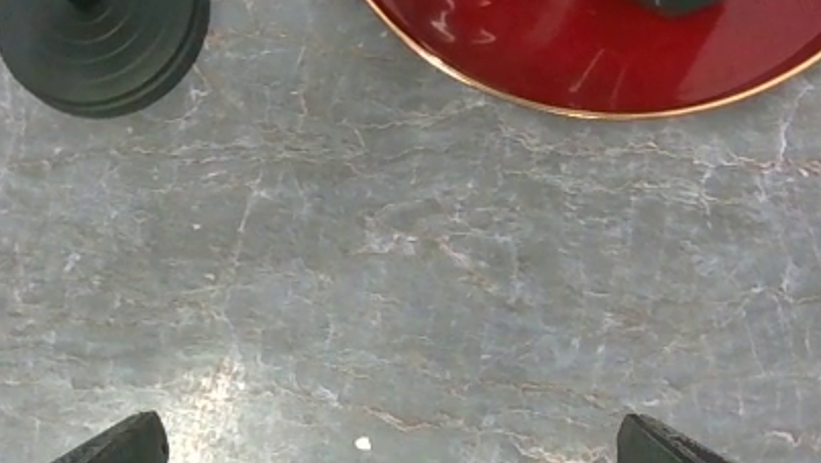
- L/R of the stand @ [102, 9] w.r.t. gripper: left
- the stand @ [102, 9] camera distance: 389 mm
